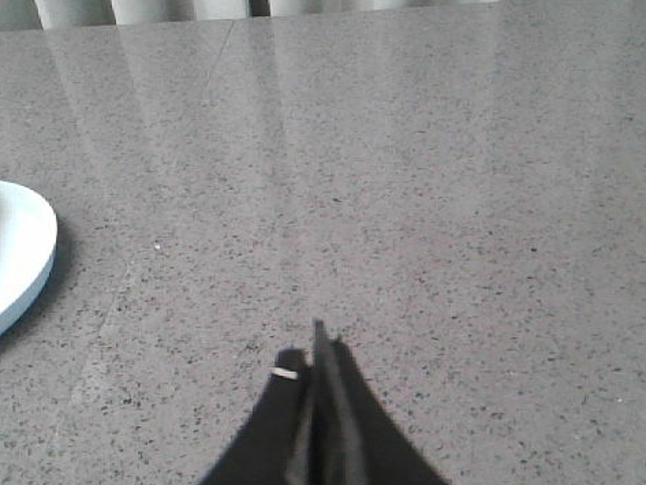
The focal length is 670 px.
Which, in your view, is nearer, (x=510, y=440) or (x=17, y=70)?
(x=510, y=440)

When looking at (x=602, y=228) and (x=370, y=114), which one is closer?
(x=602, y=228)

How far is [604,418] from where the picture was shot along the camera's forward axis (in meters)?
0.295

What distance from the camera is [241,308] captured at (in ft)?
1.192

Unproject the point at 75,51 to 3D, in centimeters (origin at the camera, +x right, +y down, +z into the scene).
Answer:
(-25.7, -19.9, 68.9)

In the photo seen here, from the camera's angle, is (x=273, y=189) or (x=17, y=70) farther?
(x=17, y=70)

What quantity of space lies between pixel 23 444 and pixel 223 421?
9.0 centimetres

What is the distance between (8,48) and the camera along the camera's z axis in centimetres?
71.1

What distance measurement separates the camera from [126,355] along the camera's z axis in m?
0.342

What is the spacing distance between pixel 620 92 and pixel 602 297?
0.802 feet

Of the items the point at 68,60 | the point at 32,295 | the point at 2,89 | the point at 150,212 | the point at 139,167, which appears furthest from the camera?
the point at 68,60

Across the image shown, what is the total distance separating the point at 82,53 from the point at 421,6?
0.368 metres

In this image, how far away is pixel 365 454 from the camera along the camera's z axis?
8.1cm

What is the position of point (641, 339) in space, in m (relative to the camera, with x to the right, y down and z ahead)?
(0.151, 0.046, 0.329)

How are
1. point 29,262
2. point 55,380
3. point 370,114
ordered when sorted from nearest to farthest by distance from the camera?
point 55,380 → point 29,262 → point 370,114

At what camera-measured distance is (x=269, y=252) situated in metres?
0.400

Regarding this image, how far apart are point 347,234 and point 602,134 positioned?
0.683 ft

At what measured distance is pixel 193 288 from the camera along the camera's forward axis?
1.241 ft

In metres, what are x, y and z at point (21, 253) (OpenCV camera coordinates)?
(-0.184, 0.007, 0.407)

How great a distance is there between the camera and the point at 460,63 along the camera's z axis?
23.36 inches

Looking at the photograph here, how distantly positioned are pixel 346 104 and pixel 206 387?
0.986 feet

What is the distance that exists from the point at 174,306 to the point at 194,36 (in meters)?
0.421

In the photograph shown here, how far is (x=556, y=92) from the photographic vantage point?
0.537 m
